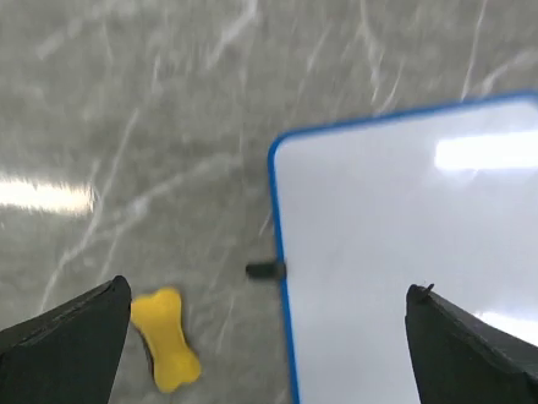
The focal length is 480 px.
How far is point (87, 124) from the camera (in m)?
0.358
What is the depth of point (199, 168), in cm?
38.8
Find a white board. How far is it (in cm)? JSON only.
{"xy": [443, 195], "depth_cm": 34.9}
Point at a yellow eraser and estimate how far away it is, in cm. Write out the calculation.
Pixel: (155, 314)
Endpoints: (151, 296), (182, 383)
Apparent size = sqrt((182 - 151)**2 + (383 - 296)**2) = 92 px
True size ~ 7.0 cm
Depth = focal length * true size / apparent size = 480 * 7.0 / 92 = 36.5 cm
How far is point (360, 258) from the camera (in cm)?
36.7
